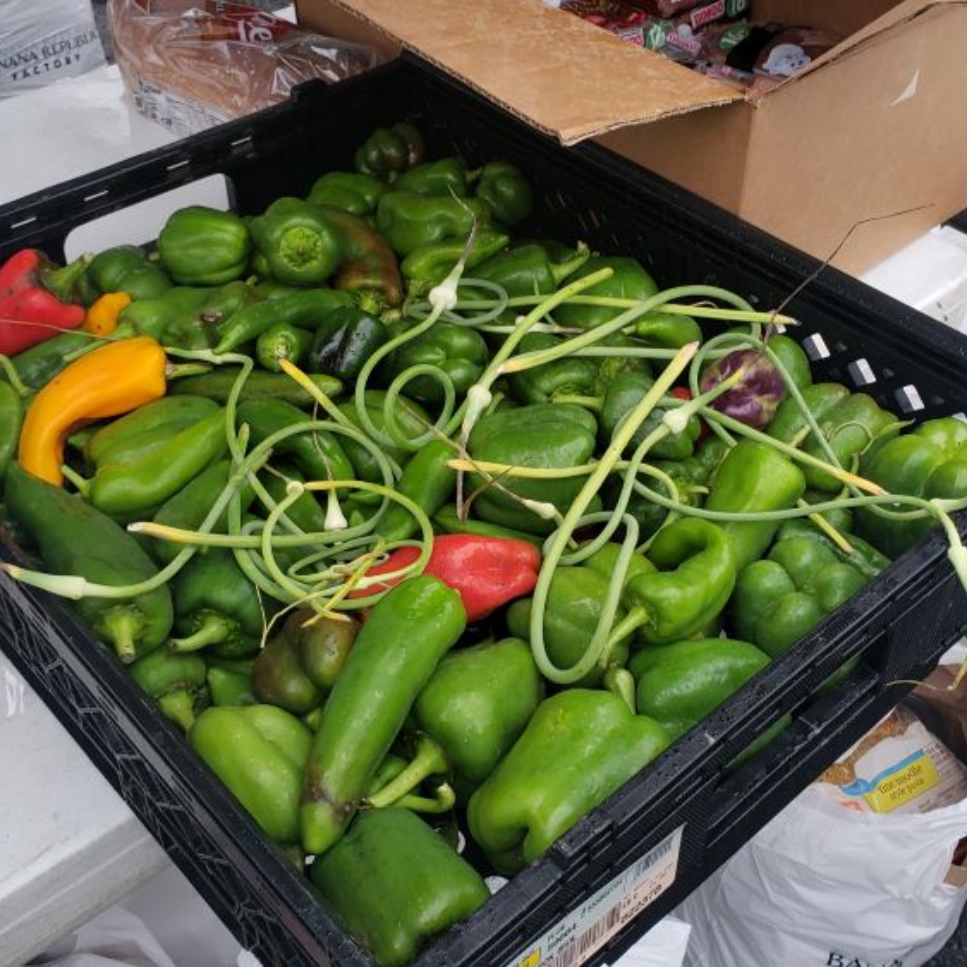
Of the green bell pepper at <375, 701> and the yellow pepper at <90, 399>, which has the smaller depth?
green bell pepper
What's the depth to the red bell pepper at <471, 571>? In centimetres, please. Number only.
93.6
